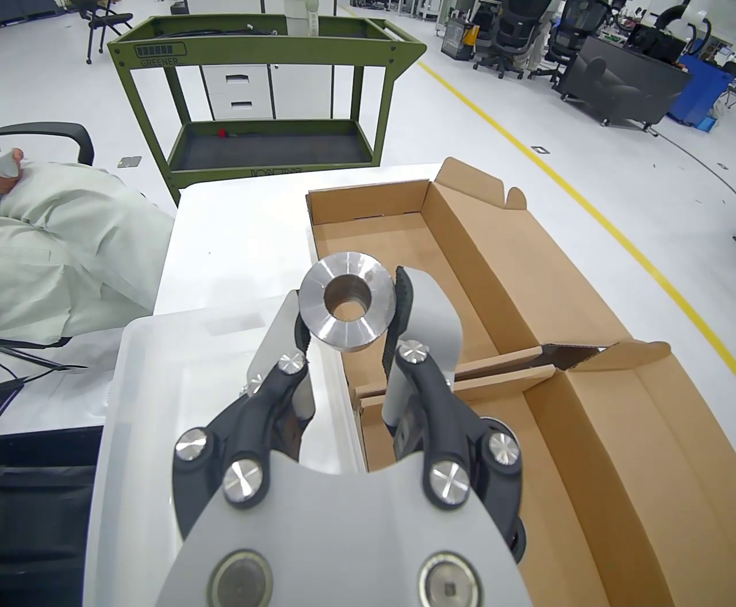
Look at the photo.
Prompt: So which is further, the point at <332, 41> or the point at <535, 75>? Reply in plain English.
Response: the point at <535, 75>

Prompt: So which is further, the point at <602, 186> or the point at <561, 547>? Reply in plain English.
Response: the point at <602, 186>

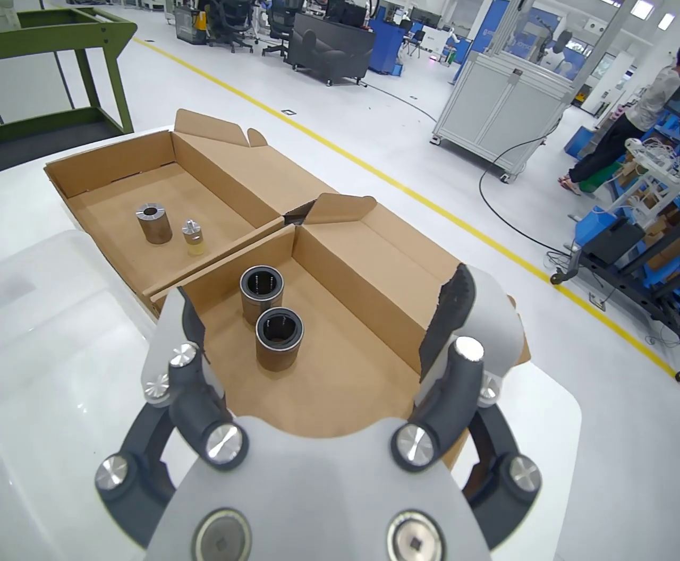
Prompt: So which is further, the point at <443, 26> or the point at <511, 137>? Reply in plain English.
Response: the point at <443, 26>

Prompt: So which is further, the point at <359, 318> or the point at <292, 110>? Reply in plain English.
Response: the point at <292, 110>

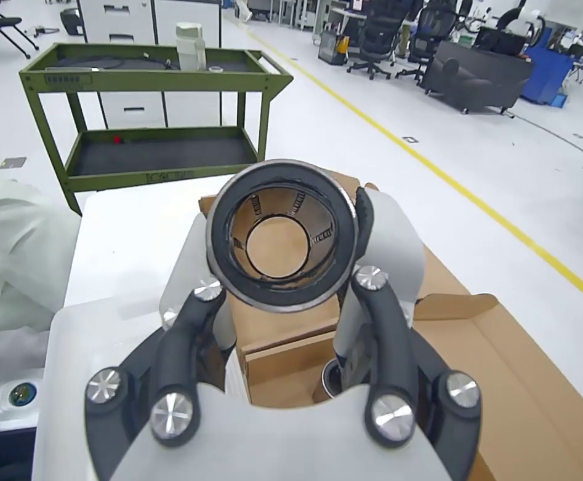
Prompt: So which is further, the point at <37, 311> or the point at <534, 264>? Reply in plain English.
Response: the point at <534, 264>

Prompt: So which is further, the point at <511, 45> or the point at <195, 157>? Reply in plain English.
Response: the point at <511, 45>

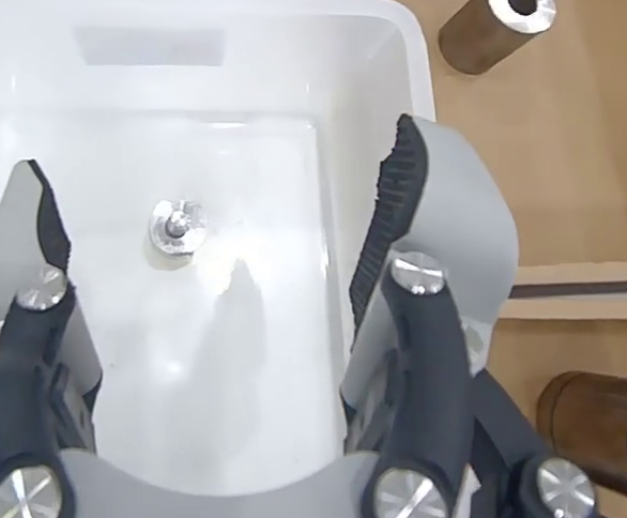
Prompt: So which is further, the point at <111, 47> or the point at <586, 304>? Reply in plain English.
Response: the point at <586, 304>

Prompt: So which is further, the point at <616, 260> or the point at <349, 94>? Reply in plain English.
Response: the point at <616, 260>

